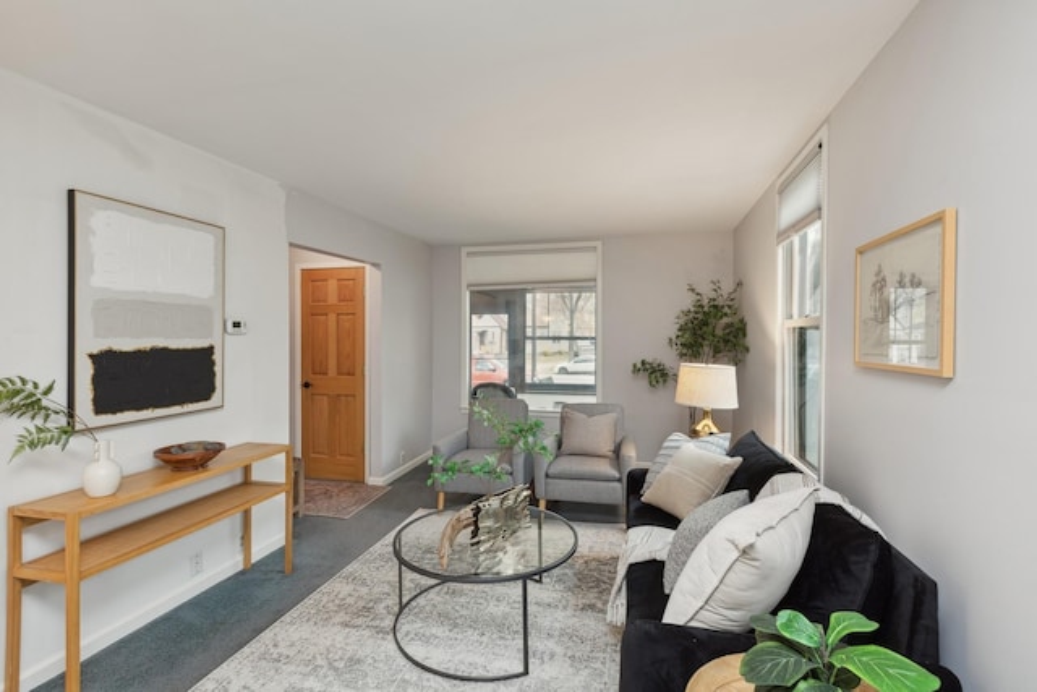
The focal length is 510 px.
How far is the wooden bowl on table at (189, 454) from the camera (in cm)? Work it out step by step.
Edge pixels: (153, 456), (225, 447)
True span: about 35.4 cm
Apparent span = sqrt((225 - 153)^2 + (456 - 447)^2) = 73 px
Depth = focal length * true span / apparent span = 510 * 35.4 / 73 = 247.3 cm
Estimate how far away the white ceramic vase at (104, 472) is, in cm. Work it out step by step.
Edge pixels: (102, 439), (102, 498)
True span: about 24.2 cm
Apparent span = 498 - 439 = 59 px
Depth = focal length * true span / apparent span = 510 * 24.2 / 59 = 209.2 cm
